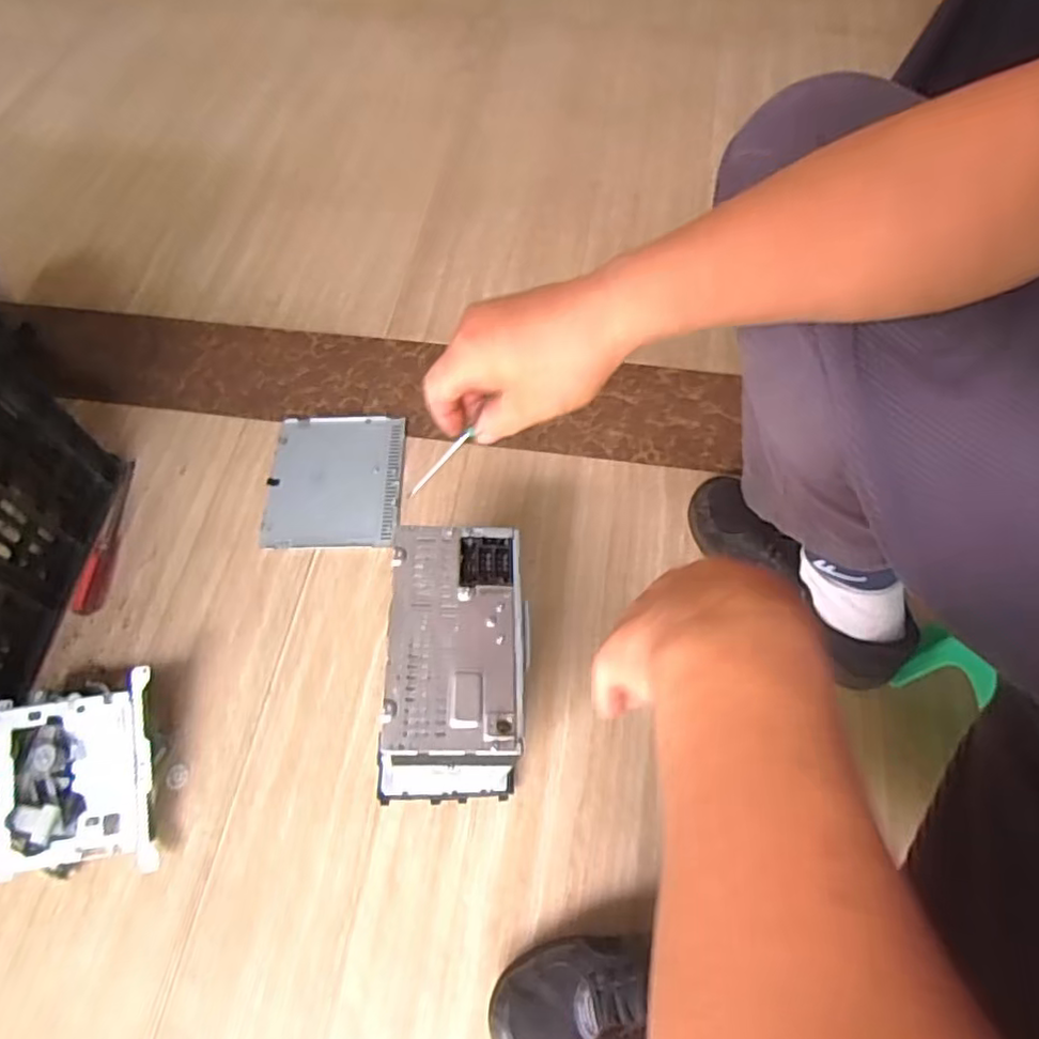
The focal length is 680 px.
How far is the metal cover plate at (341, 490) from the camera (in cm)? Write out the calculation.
Edges: (266, 482), (401, 482)
Physical size across the line of sight ≈ 16.2 cm
Size in pixels = 401 − 266 = 135 px
Depth = focal length × physical size ÷ size in pixels = 680 × 16.2 ÷ 135 = 81.6 cm
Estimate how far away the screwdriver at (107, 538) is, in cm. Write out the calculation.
Edges: (133, 462), (81, 616)
Physical size across the line of sight ≈ 18.9 cm
Size in pixels = √((133 − 81)² + (616 − 462)²) = 163 px
Depth = focal length × physical size ÷ size in pixels = 680 × 18.9 ÷ 163 = 78.8 cm
